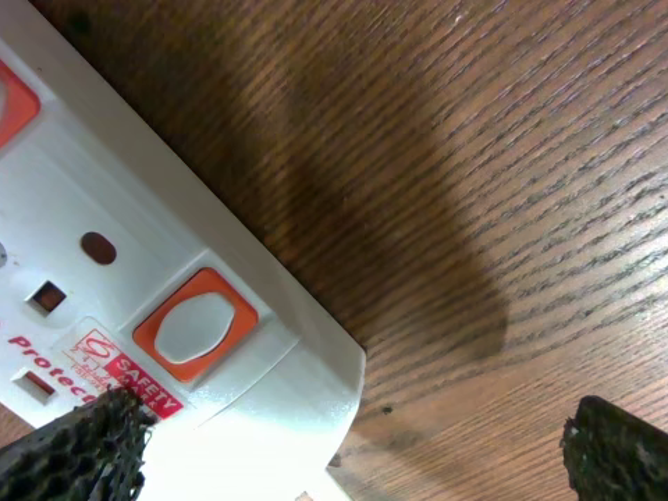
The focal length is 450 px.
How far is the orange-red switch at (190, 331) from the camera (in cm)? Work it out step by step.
Physical size ≈ 2.2 cm
Opposite edges: (158, 362), (234, 290)
Size in pixels = √((234 - 158)² + (362 - 290)²) = 105 px
Distance = focal length × physical size / size in pixels = 450 × 2.2 / 105 = 9.4 cm
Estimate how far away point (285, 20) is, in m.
0.088
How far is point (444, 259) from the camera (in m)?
0.106
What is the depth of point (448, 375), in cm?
12.0
